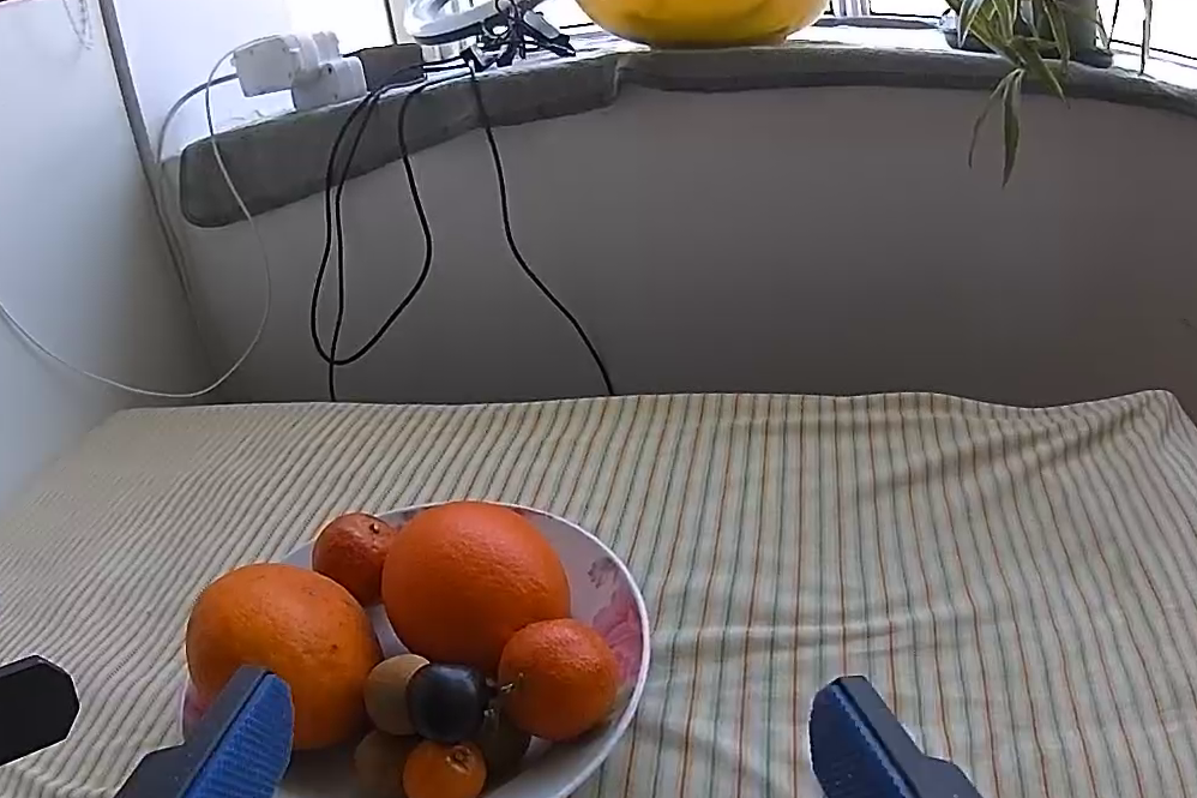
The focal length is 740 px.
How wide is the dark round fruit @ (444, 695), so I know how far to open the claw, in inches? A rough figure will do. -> I'd say 1 in.
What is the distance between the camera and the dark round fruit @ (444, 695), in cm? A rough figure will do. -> Estimated at 20 cm.
